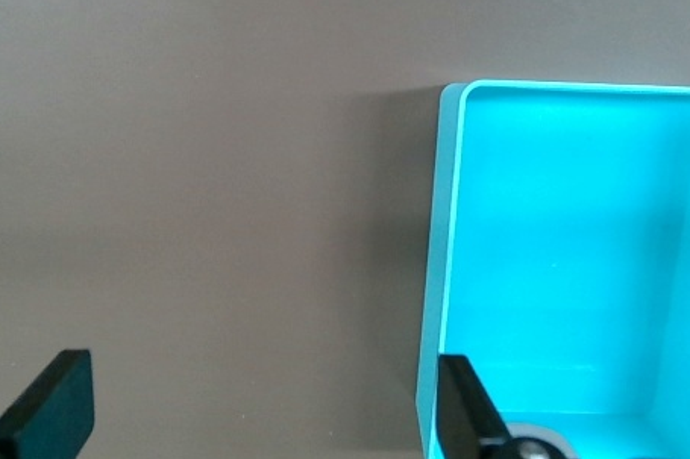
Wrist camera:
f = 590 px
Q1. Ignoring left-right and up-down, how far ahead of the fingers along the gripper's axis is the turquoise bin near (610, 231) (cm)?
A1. around 33.6 cm

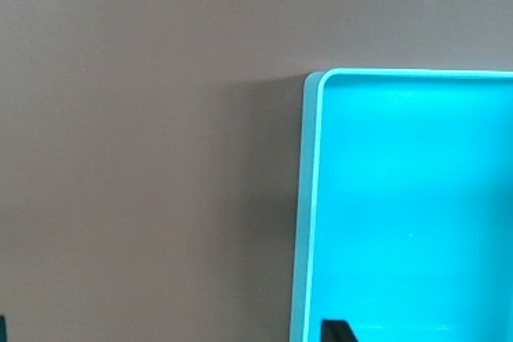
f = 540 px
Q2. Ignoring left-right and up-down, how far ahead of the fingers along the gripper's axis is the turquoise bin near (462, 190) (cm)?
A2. around 33.8 cm

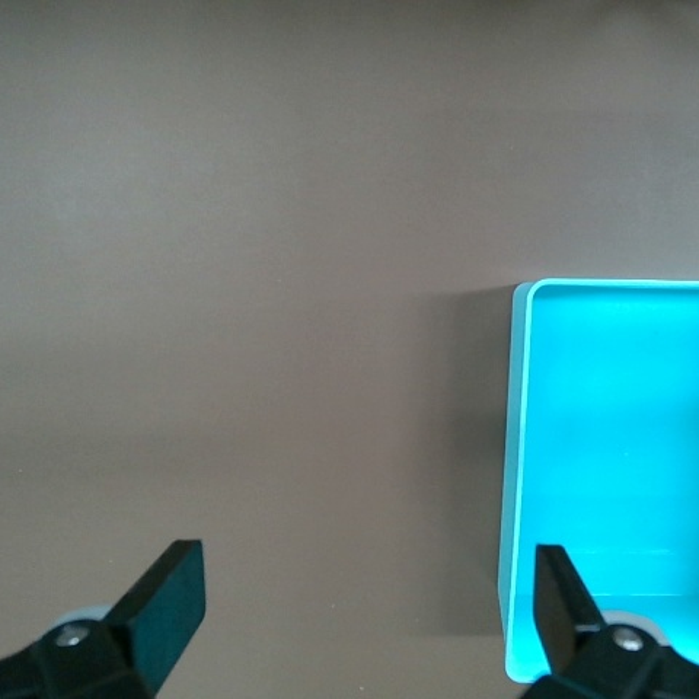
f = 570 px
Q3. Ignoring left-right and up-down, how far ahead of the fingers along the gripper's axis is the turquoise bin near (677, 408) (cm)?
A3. around 33.9 cm

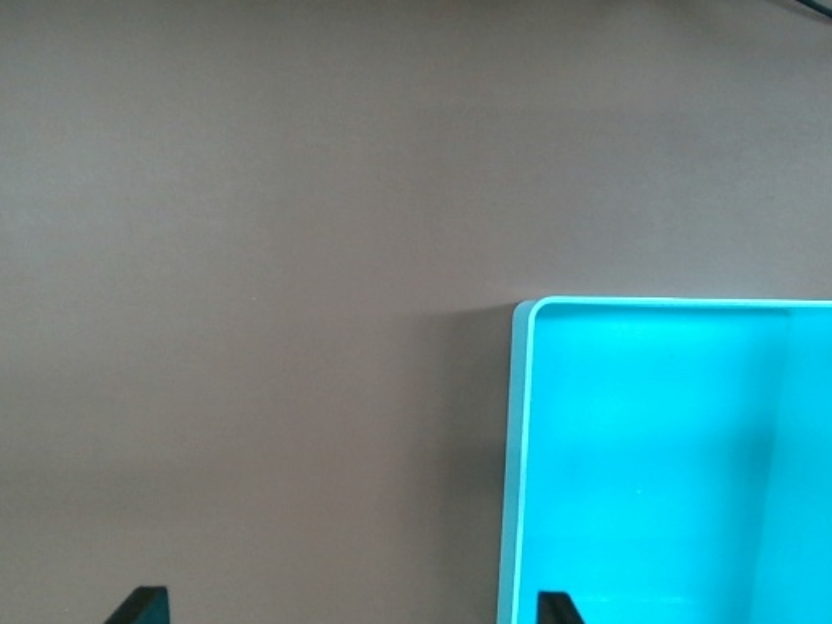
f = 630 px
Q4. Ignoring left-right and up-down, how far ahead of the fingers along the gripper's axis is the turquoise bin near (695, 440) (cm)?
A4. around 33.9 cm

